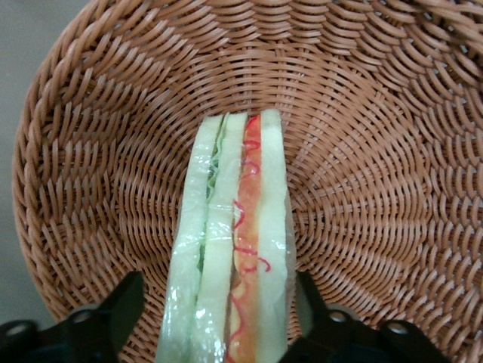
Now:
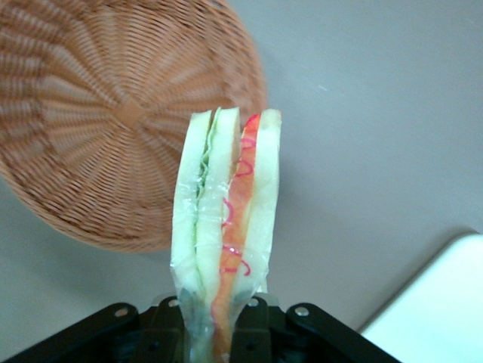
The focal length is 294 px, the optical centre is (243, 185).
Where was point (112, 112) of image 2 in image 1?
hidden
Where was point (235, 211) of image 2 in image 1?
moved
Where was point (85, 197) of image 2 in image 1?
hidden
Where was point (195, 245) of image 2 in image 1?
moved
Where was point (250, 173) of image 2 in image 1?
moved
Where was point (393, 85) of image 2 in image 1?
out of view
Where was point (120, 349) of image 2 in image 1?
on the gripper
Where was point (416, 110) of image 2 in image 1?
out of view
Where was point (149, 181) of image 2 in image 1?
hidden
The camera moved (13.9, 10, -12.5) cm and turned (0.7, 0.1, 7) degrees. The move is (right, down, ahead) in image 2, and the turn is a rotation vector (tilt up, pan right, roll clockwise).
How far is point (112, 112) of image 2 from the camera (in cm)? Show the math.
Match in image 1: hidden, so can't triangulate
Estimated depth ~ 32.7 cm
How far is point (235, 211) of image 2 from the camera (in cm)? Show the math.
Match in image 1: it moved, so can't triangulate
Estimated depth ~ 12.5 cm
